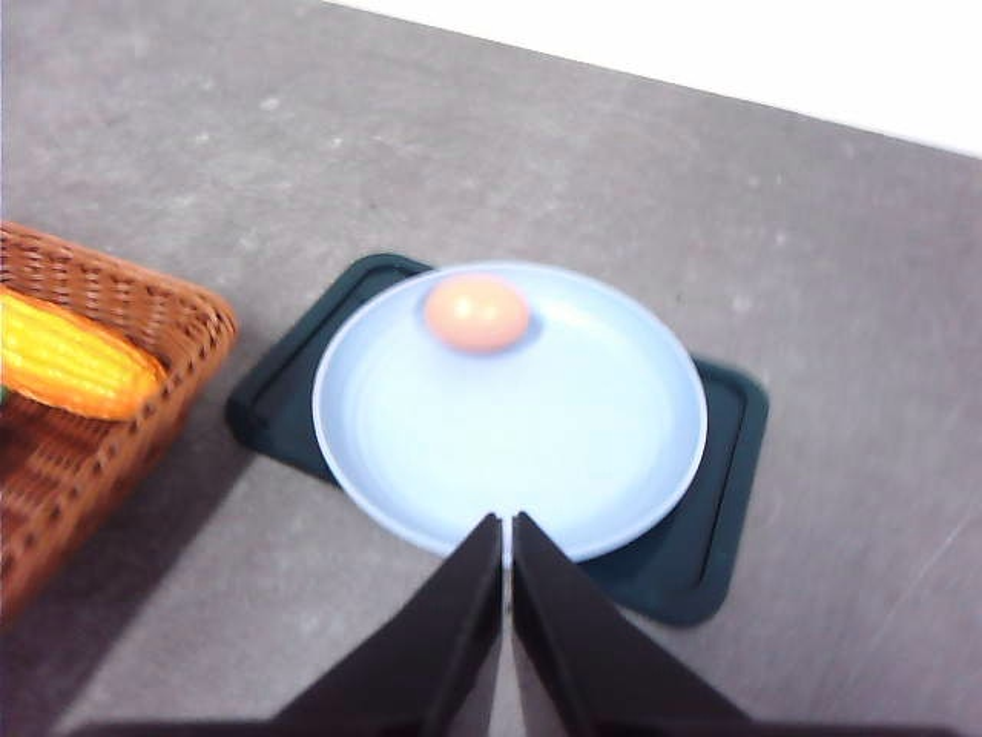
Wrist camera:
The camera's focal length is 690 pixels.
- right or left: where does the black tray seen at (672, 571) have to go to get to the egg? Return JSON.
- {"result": "left"}
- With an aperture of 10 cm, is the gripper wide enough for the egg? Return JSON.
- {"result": true}
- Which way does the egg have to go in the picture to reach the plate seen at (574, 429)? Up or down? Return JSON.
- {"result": "down"}
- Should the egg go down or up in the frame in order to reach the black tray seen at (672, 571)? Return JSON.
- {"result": "down"}
